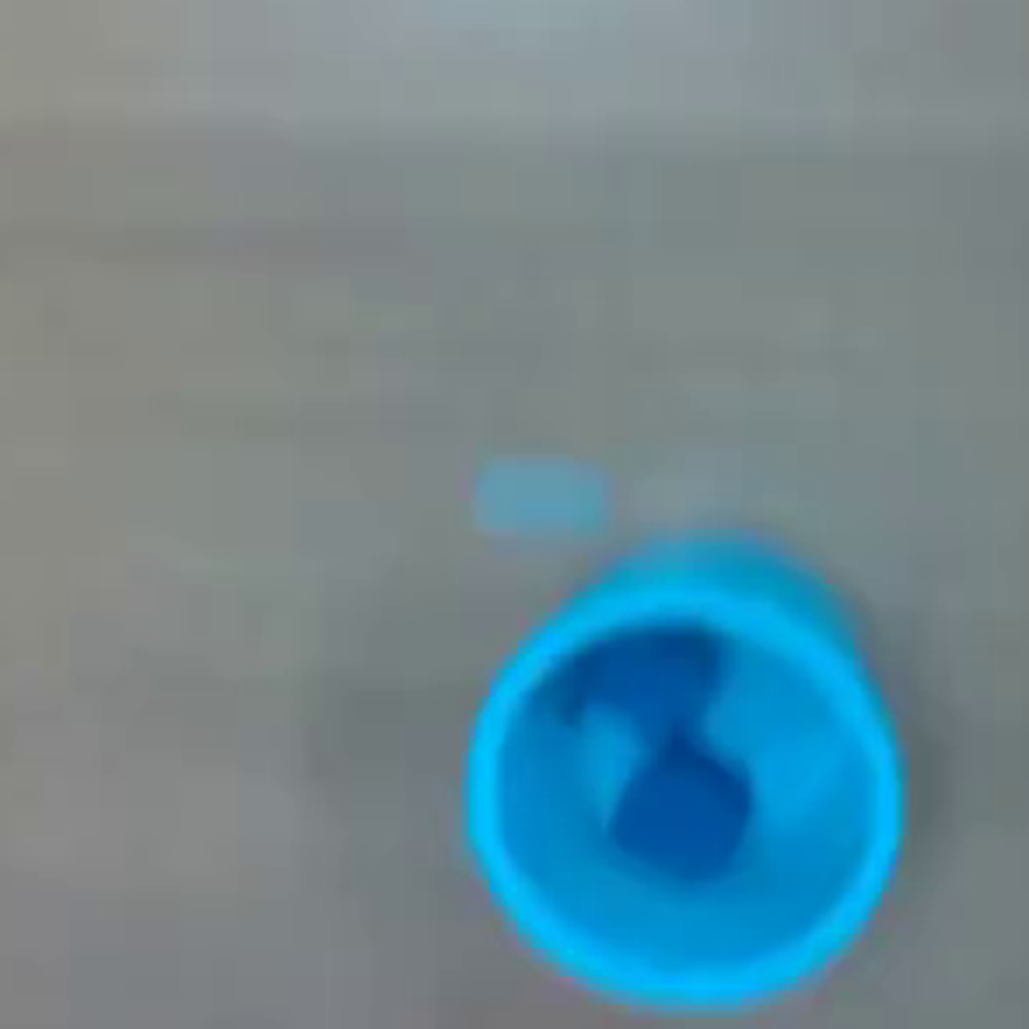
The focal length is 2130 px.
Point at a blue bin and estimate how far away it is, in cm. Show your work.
Position in the image: (687, 866)
Opposite edges: (599, 583), (767, 995)
Size in pixels = sqrt((767 - 599)^2 + (995 - 583)^2) = 445 px
True size: about 10.5 cm
Distance = focal length * true size / size in pixels = 2130 * 10.5 / 445 = 50.3 cm
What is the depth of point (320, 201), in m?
0.528
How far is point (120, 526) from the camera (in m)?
0.559
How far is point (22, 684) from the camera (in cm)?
57.5
